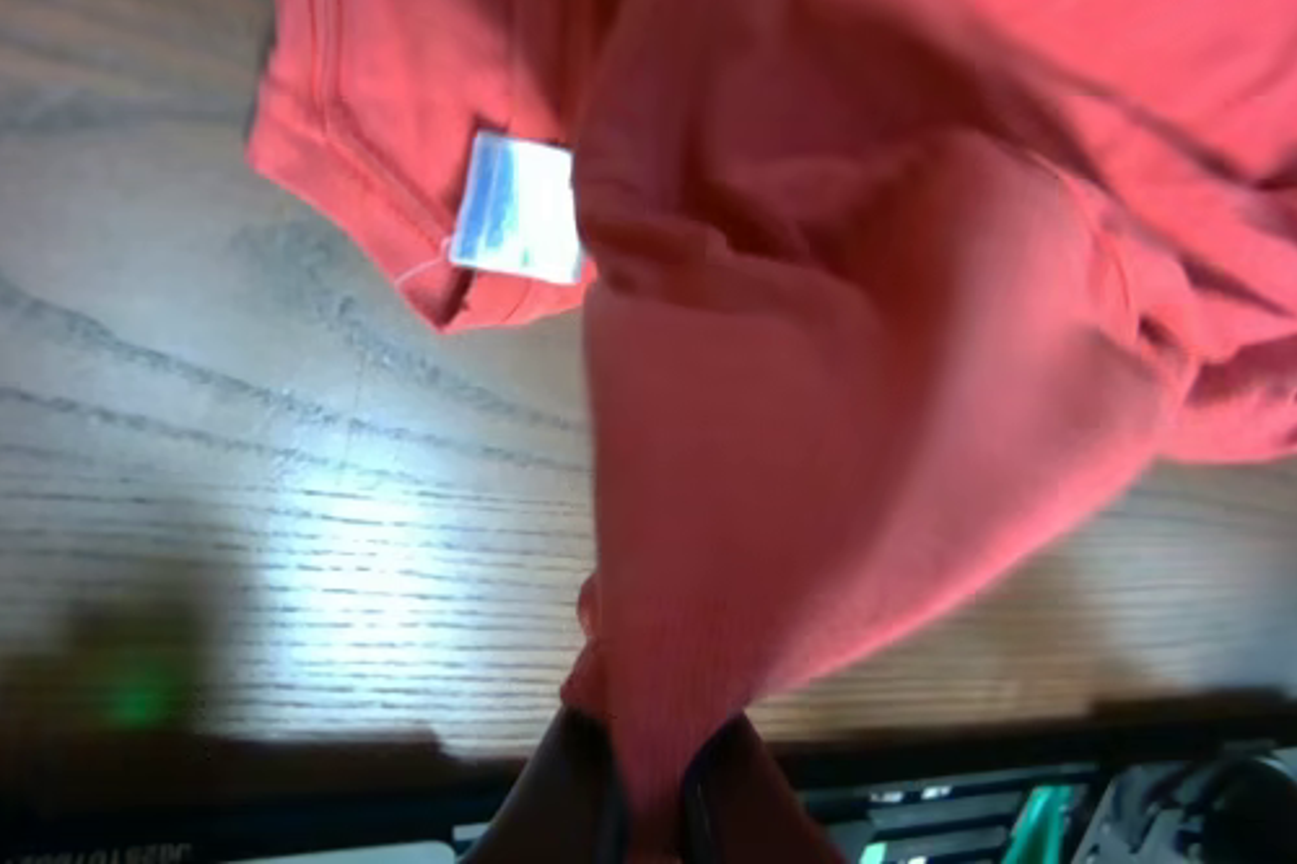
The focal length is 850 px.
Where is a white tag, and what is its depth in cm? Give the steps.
Location: (514, 237)
Endpoints: (512, 272), (535, 144)
Span in the image = sqrt((535 - 512)**2 + (272 - 144)**2) = 130 px
Physical span ~ 3.2 cm
Depth = focal length * physical span / span in the image = 850 * 3.2 / 130 = 20.9 cm
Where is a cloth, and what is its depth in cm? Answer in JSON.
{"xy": [846, 99], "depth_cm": 21.8}
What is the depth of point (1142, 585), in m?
0.39
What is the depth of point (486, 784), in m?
0.29
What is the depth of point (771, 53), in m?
0.21
